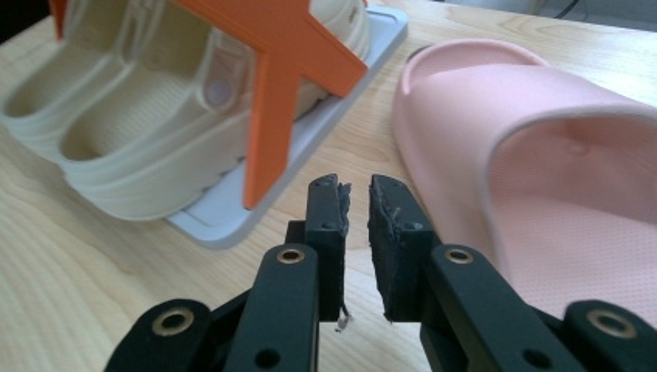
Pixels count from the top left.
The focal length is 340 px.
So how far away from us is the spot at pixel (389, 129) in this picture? That's 0.239 m.
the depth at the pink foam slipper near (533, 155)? Maybe 0.183 m.
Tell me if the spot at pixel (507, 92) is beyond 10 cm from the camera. yes
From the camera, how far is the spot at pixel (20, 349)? That's 0.197 m.
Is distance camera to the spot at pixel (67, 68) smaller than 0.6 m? yes
